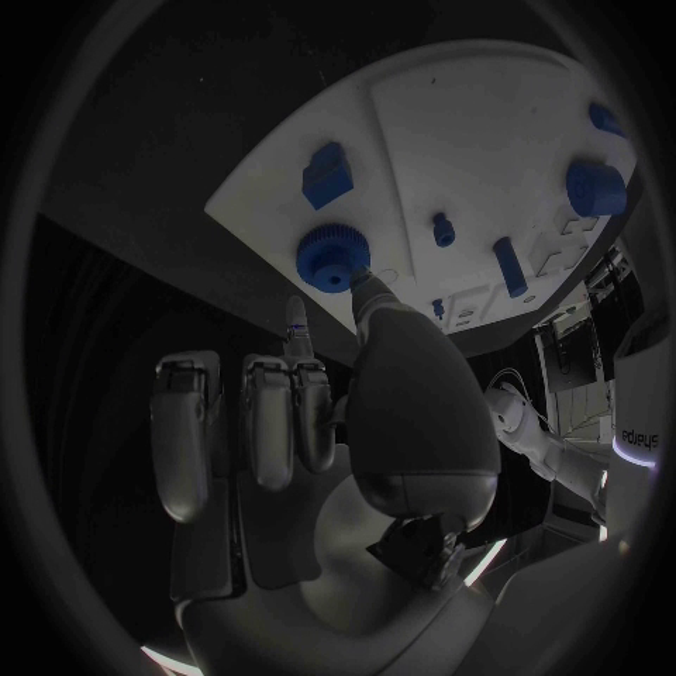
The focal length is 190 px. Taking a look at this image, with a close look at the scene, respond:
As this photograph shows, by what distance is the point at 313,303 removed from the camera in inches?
8.92

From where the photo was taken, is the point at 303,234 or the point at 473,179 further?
the point at 303,234

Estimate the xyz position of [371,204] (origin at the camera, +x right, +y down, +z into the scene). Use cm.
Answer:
(2.5, -7.0, 11.2)

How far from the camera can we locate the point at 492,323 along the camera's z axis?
1.057ft

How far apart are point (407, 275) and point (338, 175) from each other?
13.4cm

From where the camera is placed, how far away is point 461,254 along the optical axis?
0.131 m

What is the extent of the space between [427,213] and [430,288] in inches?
4.62

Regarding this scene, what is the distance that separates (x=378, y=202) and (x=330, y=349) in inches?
12.34

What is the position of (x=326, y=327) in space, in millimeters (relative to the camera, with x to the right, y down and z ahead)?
(-11, -12, 293)

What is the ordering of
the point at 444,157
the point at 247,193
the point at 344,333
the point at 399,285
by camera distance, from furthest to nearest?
the point at 344,333 → the point at 399,285 → the point at 247,193 → the point at 444,157

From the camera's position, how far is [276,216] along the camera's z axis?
115 mm

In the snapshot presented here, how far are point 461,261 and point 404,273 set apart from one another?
57 millimetres

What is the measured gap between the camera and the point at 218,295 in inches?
7.83

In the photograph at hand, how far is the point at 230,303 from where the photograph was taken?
21.7 centimetres

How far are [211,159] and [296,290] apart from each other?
0.135m

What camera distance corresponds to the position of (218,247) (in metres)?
0.138

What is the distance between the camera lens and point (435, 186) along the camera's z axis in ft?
0.275

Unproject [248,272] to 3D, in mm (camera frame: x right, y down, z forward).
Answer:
(-84, -51, 171)

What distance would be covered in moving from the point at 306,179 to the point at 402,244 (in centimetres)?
9.7

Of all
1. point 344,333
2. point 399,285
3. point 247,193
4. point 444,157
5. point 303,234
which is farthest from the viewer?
point 344,333

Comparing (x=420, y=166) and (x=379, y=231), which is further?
(x=379, y=231)

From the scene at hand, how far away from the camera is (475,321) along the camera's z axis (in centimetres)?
30.3
